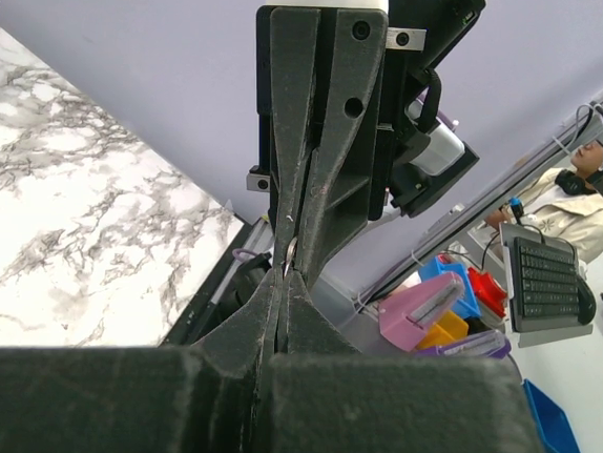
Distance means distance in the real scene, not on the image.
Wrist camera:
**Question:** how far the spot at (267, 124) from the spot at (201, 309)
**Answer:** 50.0 cm.

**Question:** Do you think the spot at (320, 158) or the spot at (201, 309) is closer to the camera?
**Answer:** The spot at (320, 158).

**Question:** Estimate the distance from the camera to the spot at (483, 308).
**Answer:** 139.0 cm.

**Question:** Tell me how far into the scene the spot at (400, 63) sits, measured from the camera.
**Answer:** 20.3 cm.

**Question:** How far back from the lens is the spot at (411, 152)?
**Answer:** 32.7 cm.

